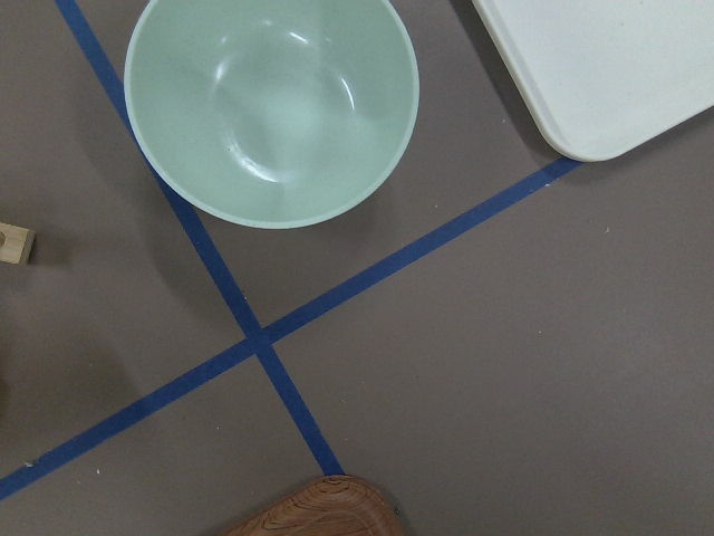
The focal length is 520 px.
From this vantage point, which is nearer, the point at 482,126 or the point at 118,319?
the point at 118,319

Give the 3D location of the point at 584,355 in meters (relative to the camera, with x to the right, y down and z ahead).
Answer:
(0.133, 0.050, 0.303)

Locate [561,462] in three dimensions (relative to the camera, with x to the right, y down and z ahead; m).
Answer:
(0.118, 0.111, 0.299)

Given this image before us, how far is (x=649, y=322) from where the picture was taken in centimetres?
30.8

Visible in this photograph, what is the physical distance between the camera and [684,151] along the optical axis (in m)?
0.31

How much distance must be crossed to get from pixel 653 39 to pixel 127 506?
0.40 meters

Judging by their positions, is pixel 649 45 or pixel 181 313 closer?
pixel 181 313

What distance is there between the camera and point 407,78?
245mm

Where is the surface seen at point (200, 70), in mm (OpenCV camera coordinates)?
(-82, -104, 270)

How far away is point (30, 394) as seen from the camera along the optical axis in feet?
0.90

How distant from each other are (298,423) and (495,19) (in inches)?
10.07

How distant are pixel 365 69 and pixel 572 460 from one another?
248mm

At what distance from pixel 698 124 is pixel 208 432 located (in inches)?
13.46

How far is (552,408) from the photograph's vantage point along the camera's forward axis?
30.0 cm

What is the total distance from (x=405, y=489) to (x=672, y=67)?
29.6 cm

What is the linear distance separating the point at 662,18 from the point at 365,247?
0.23 metres

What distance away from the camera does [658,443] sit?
0.30 m

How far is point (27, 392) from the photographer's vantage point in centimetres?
27.5

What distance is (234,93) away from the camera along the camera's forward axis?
28.0 cm

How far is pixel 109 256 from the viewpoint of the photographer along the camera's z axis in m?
0.28
